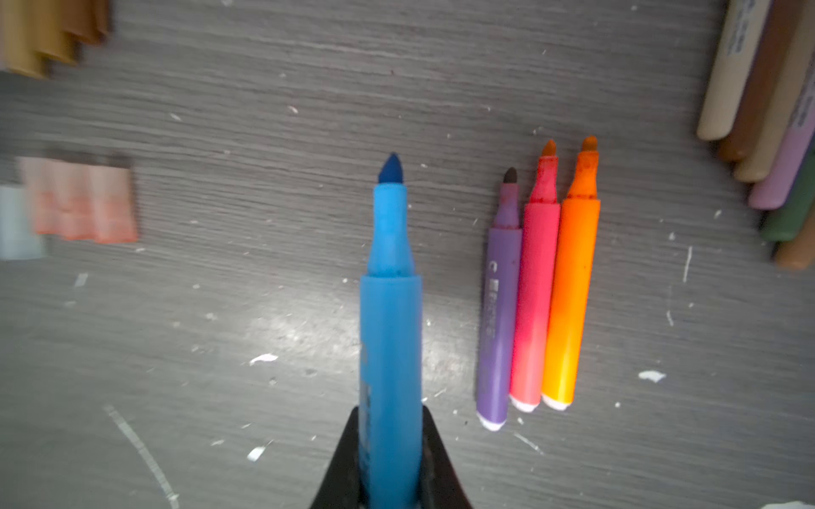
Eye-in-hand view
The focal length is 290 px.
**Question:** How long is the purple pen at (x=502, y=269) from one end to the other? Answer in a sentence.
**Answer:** It comes to about 12.3 cm.

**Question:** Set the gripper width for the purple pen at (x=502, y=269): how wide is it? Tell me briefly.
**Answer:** Looks like 1.5 cm.

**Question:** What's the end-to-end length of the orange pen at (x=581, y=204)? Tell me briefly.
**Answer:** Around 12.1 cm long.

